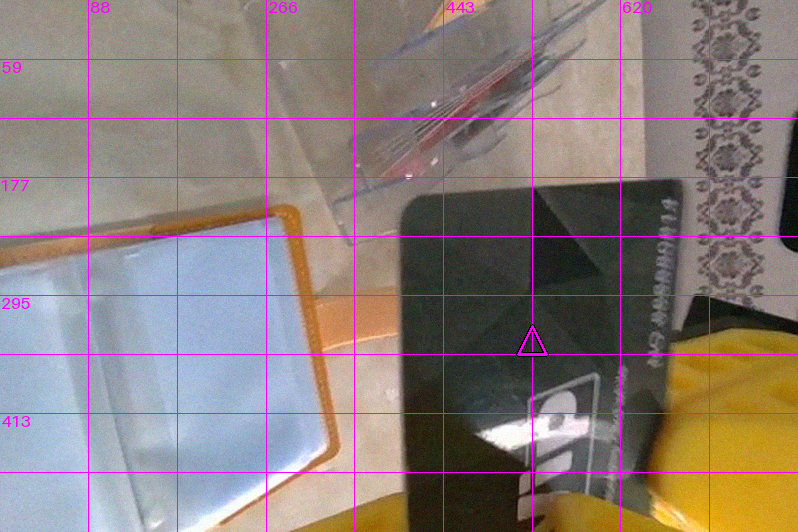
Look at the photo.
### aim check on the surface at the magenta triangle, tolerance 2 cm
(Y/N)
N

